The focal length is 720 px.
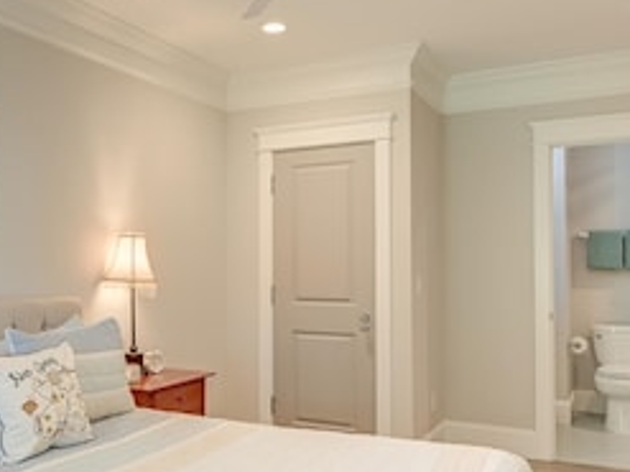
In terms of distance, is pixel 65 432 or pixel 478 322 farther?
pixel 478 322

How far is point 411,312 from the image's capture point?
14.6ft

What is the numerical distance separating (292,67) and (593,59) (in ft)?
6.06

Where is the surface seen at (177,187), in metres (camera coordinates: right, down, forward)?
(-0.88, -0.30, 4.41)

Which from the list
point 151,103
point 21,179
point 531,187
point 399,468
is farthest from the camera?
point 531,187

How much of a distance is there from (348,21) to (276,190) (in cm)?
131

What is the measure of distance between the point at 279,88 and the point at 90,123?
1494 millimetres

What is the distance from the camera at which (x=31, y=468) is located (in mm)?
2127

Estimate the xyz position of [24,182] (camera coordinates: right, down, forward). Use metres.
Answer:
(-1.39, -0.25, 3.27)

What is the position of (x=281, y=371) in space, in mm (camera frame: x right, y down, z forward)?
(-245, 904, 4747)

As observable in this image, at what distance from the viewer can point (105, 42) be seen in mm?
3765

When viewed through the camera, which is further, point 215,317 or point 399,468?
point 215,317

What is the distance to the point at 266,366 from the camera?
15.6ft

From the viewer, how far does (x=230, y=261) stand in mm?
4905

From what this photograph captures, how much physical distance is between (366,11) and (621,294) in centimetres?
385

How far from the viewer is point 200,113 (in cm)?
469

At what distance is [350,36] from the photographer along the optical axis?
13.6 feet

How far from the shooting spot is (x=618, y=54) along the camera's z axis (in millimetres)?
4657

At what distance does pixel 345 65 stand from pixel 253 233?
1.24 meters

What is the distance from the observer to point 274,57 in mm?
4486

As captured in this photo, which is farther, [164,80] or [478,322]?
[478,322]

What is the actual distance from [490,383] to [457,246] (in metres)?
0.97

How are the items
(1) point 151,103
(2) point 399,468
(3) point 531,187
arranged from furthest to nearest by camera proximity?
(3) point 531,187 → (1) point 151,103 → (2) point 399,468
